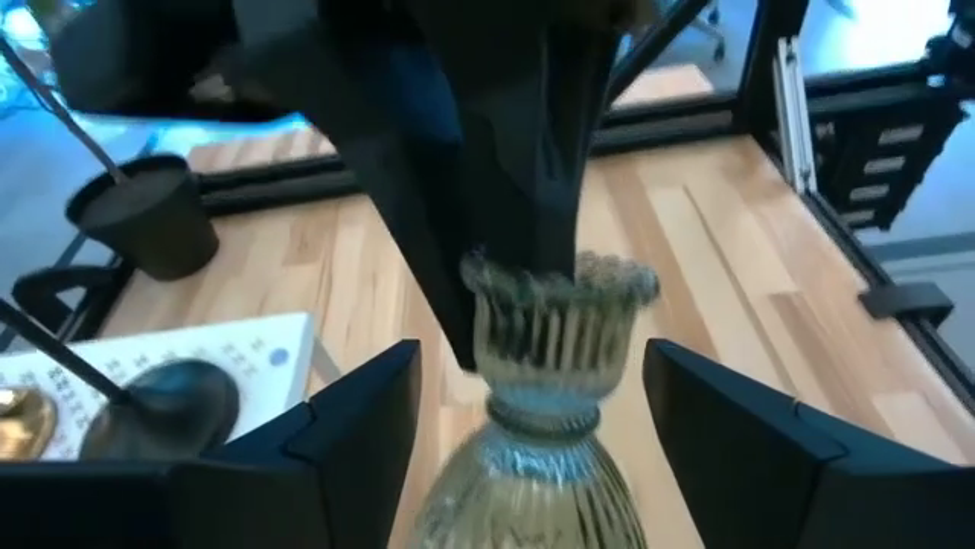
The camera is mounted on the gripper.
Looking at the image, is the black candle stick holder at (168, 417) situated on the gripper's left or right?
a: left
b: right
a

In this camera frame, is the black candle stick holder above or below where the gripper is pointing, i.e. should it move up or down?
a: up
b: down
b

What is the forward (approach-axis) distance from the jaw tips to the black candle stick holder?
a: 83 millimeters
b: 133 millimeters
a

